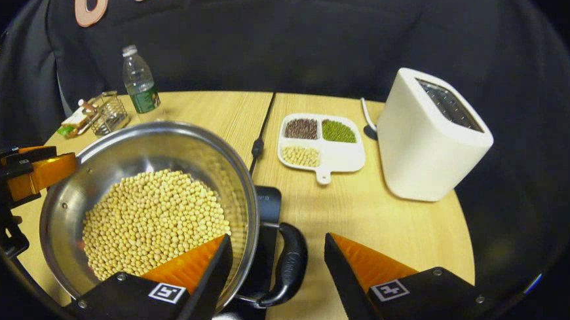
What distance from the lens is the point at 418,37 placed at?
1.164ft

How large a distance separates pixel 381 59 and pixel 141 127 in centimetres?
53.6

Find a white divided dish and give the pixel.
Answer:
(322, 147)

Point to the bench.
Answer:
(379, 222)

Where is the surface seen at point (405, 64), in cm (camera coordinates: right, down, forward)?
(31.9, -27.4, 42.5)

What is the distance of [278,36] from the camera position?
16.24 inches

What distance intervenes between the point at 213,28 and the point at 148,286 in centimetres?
54.6

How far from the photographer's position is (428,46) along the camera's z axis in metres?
0.367

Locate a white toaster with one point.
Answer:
[432,138]

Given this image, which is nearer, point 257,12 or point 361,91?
point 257,12

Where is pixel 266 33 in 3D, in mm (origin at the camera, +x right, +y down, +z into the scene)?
(-40, -335, 405)

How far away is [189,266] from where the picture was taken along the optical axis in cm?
10.1

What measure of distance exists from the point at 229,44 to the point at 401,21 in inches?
16.96

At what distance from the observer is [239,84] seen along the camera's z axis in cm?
53.0

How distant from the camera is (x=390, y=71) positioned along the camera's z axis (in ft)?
1.479

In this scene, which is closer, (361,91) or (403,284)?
(403,284)

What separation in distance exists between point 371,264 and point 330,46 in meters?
0.498

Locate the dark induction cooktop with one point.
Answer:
(258,275)

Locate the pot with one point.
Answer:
(150, 203)

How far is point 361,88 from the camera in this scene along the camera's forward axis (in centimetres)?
50.9

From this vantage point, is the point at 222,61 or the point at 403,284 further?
the point at 222,61

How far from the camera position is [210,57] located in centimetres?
45.9
